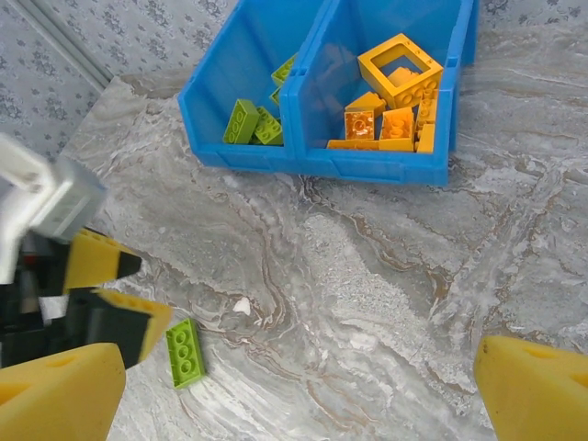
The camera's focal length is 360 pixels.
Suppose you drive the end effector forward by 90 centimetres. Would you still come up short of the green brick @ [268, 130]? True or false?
false
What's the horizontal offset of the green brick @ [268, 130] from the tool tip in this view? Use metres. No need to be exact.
left by 0.03 metres
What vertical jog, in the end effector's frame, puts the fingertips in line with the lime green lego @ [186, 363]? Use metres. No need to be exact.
down by 0.22 metres
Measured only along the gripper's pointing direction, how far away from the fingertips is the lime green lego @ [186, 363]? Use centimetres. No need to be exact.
20 centimetres
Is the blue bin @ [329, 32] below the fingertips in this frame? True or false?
false
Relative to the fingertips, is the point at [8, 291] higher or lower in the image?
higher
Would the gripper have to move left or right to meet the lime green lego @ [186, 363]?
left
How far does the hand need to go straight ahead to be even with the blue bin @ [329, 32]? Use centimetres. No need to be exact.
38 centimetres
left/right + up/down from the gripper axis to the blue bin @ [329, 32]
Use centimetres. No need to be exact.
right by 4 centimetres / up by 9 centimetres
